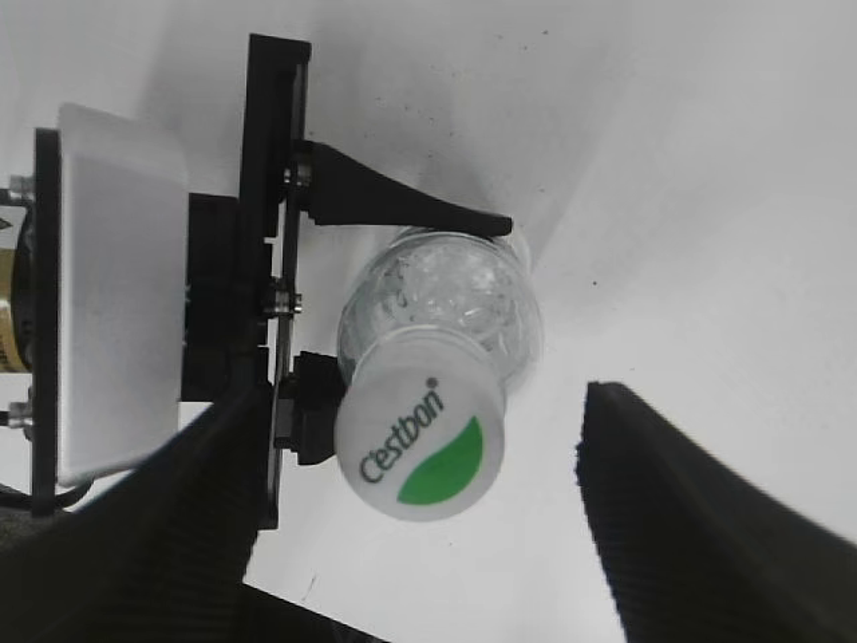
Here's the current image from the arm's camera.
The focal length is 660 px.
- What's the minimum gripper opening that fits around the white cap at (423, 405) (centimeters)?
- 3.0 centimeters.
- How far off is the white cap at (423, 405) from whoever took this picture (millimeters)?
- 116 millimeters.
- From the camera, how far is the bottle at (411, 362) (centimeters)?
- 12.0 centimeters.
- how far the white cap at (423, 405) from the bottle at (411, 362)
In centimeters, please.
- 0.8 centimeters.
